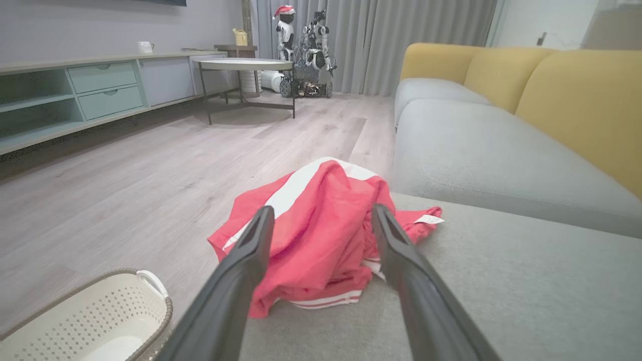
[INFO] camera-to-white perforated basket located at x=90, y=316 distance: 0.52 metres
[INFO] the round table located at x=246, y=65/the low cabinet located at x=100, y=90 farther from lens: The round table
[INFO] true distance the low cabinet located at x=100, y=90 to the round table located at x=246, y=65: 0.93 metres
